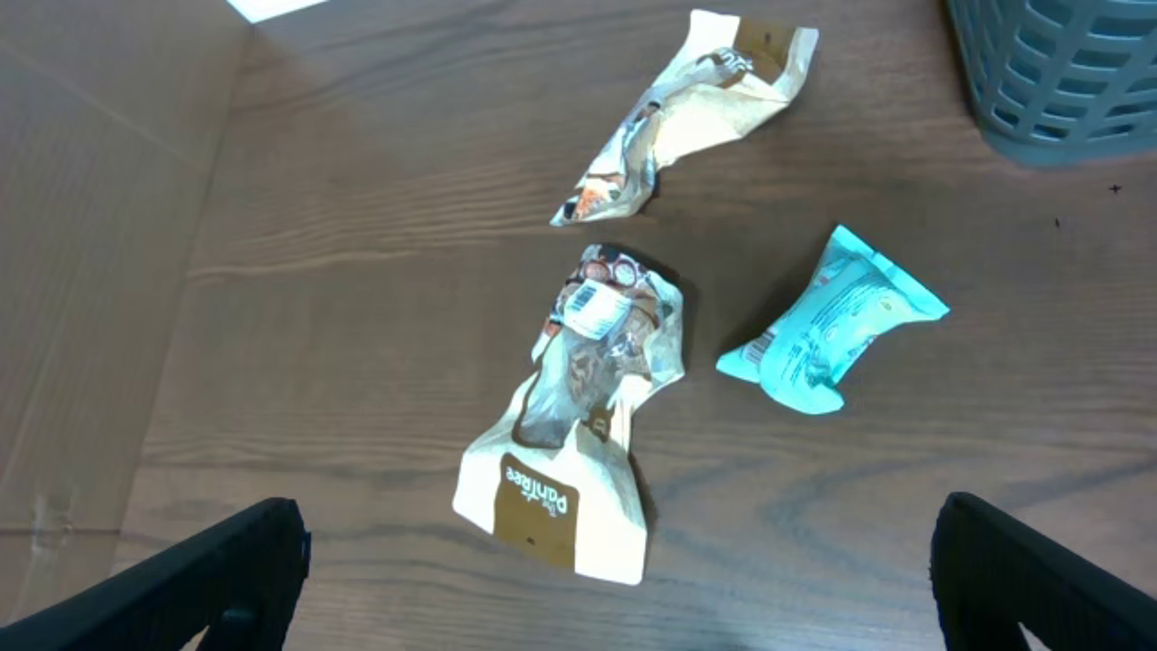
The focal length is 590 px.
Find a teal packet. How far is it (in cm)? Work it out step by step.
Position in the image: (861, 297)
Edge pixels: (775, 399), (895, 266)
Size in pixels = √((895 − 775)² + (399 − 266)²) = 179 px
Actual size ≈ 11.4 cm
Distance = focal length × actual size / size in pixels = 590 × 11.4 / 179 = 37.6 cm
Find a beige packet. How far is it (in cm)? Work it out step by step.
Position in the image: (548, 490)
Edge pixels: (543, 560), (606, 246)
Size in pixels = √((606 − 543)² + (560 − 246)²) = 320 px
Actual size ≈ 22.3 cm
Distance = focal length × actual size / size in pixels = 590 × 22.3 / 320 = 41.1 cm
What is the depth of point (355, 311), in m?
0.528
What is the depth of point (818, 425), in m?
0.375
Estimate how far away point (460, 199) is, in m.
0.528
